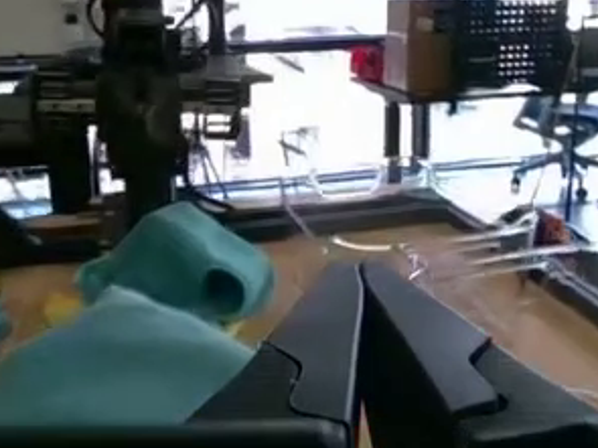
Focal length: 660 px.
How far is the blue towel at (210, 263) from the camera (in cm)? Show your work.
True size ≈ 13.6 cm
Edges: (116, 249), (273, 273)
Size in the image = sqrt((273 - 116)^2 + (273 - 249)^2) = 159 px
Depth = focal length * true size / size in the image = 660 * 13.6 / 159 = 56.5 cm
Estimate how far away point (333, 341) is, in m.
0.075
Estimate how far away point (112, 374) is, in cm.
32.5
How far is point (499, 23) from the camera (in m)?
2.656
